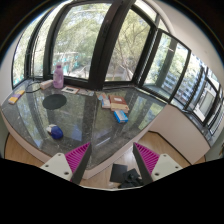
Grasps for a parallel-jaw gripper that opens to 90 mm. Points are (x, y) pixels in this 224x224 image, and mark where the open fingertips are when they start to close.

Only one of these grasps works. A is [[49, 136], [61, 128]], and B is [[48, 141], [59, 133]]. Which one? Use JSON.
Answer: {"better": "A", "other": "finger_hits_object"}

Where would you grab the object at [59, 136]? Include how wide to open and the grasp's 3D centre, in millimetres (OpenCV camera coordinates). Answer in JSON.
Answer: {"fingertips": [[50, 137], [59, 127]], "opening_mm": 88, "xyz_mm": [-306, 111, 388]}

